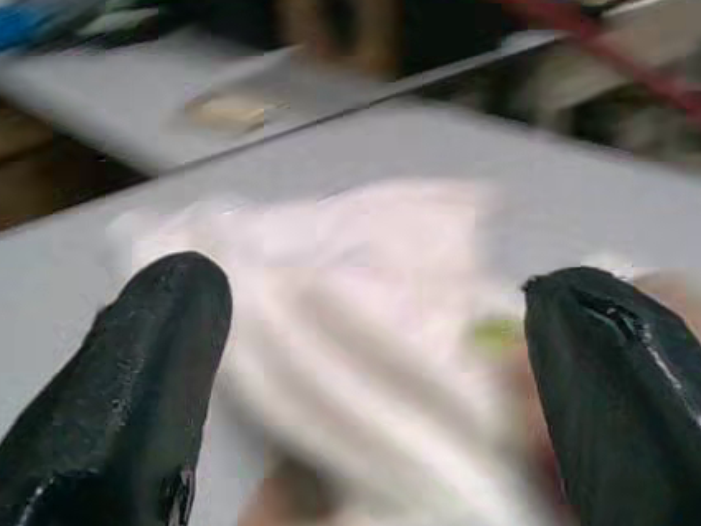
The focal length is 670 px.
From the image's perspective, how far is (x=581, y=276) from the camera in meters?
0.091

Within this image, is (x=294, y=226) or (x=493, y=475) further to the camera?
(x=294, y=226)

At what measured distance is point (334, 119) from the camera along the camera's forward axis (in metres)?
0.790

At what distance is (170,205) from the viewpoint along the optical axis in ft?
2.037

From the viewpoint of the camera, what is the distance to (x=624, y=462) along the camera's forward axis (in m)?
0.073

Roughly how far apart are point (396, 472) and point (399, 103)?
0.609 meters

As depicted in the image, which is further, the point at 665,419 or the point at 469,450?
the point at 469,450

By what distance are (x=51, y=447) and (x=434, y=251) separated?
39.9 cm

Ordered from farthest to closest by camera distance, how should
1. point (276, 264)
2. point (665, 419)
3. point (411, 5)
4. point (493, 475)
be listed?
point (411, 5) → point (276, 264) → point (493, 475) → point (665, 419)

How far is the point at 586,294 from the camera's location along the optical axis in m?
0.085

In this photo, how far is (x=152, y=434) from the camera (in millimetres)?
67

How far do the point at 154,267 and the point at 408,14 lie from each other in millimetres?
817

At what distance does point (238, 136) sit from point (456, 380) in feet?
1.783

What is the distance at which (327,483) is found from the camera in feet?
0.972

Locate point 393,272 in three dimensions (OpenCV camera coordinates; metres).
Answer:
(0.026, 0.006, 0.416)

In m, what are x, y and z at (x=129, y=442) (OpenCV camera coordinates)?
(-0.021, 0.017, 0.063)

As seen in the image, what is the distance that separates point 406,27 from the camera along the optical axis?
85.0 cm

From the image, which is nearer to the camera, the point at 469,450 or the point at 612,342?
the point at 612,342

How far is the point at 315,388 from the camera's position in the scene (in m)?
0.335

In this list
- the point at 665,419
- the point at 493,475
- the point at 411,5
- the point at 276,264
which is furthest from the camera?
the point at 411,5

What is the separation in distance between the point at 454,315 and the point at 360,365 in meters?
0.058

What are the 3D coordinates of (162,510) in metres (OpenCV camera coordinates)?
(-0.020, 0.027, 0.072)
